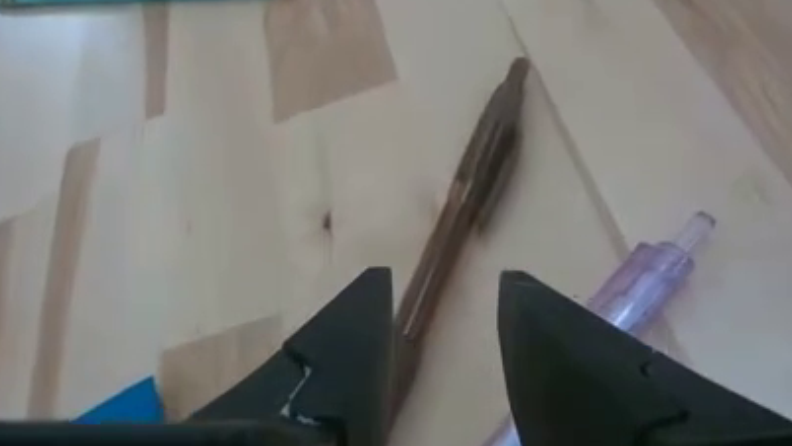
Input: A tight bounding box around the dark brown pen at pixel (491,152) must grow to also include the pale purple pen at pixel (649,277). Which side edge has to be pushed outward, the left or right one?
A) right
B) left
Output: A
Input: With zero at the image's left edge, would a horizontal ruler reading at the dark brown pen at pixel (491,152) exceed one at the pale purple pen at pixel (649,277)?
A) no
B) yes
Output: A
